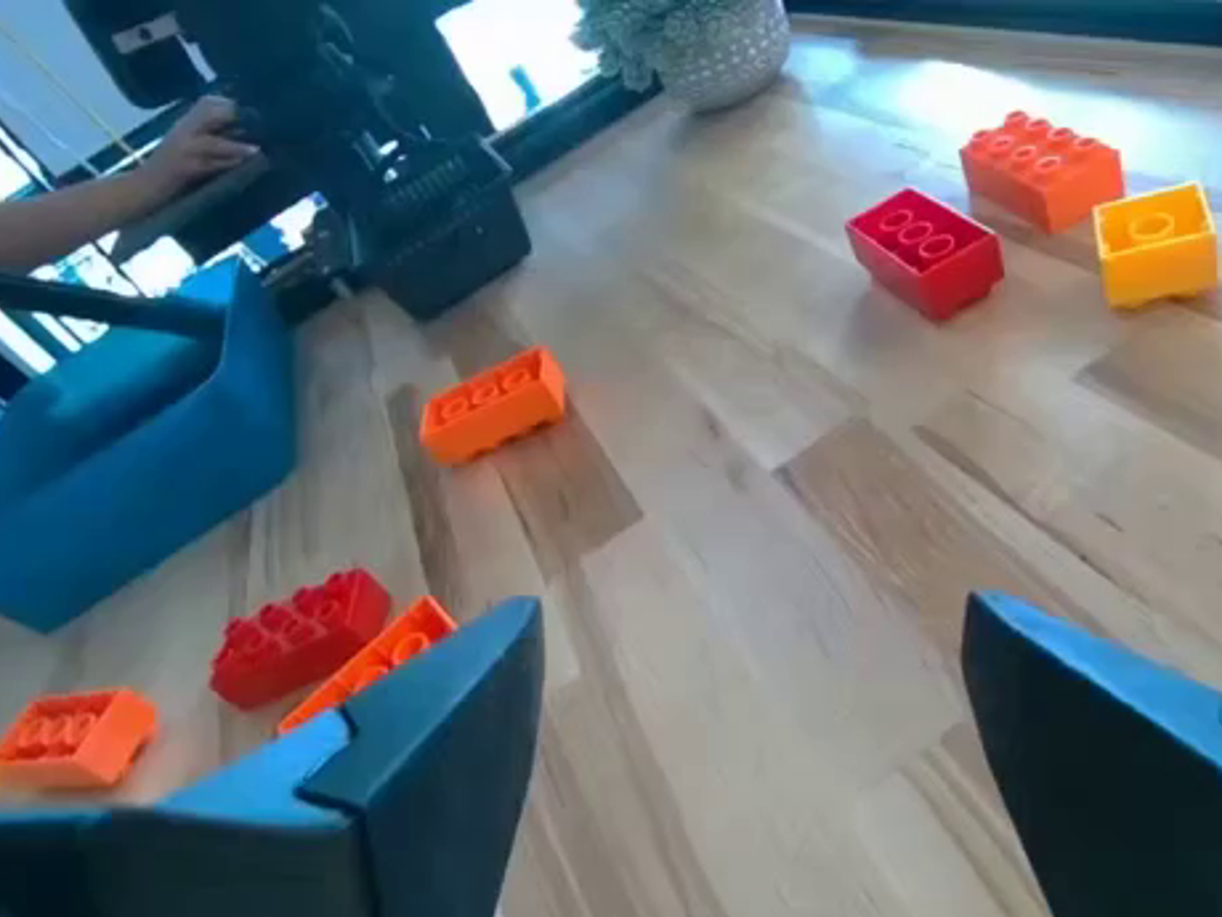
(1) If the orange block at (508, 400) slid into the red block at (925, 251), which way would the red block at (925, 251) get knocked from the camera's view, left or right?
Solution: right
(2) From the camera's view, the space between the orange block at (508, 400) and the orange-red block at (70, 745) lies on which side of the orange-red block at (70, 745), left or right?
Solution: right
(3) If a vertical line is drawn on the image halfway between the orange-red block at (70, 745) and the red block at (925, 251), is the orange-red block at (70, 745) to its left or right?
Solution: left
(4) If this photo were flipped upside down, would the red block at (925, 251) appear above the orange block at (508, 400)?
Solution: no
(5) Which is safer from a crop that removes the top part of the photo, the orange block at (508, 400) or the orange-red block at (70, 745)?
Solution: the orange-red block
